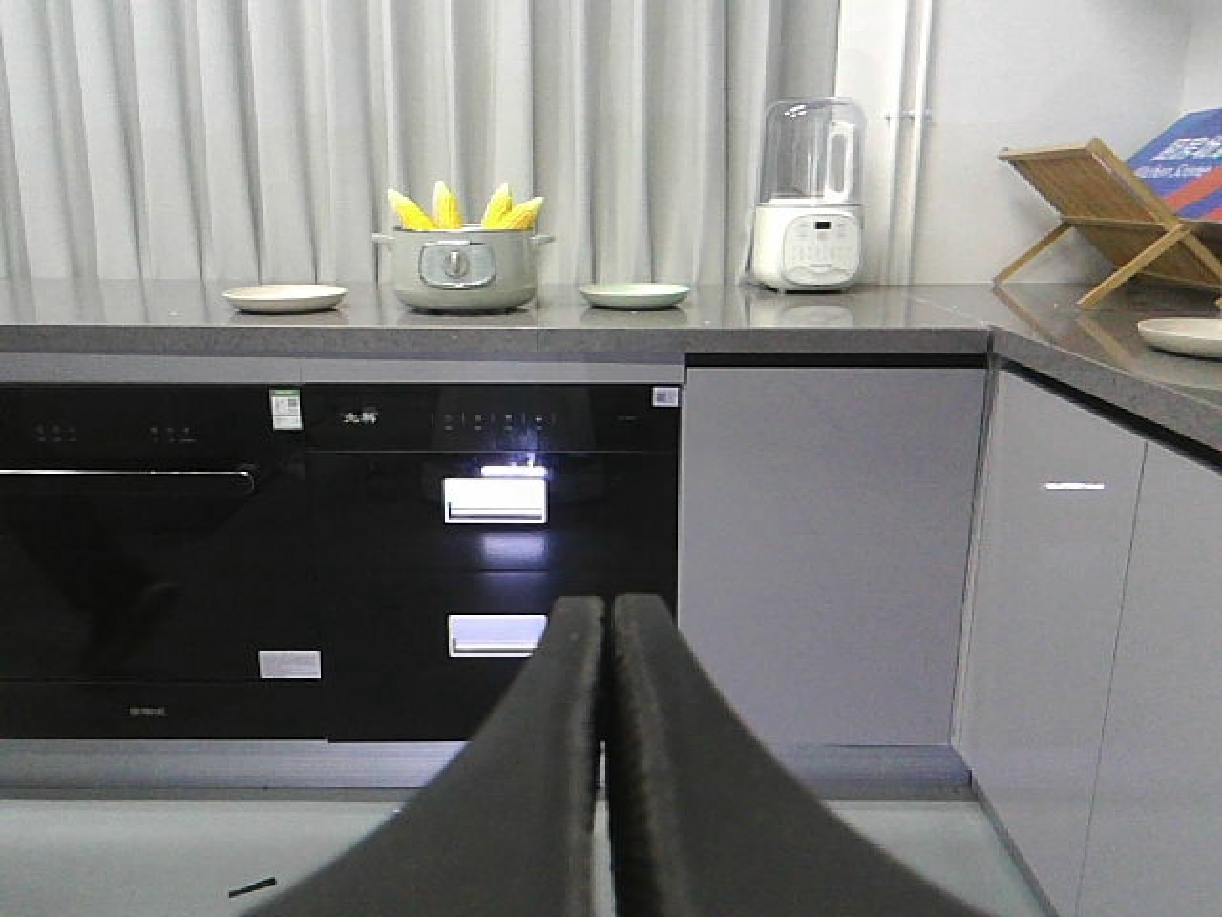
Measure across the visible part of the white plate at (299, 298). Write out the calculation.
Real span ≈ 17.6 cm
Edges: (228, 298), (340, 298)
Span in the image = 340 − 228 = 112 px
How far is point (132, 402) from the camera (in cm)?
148.2
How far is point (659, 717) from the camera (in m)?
0.086
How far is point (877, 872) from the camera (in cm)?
6.5
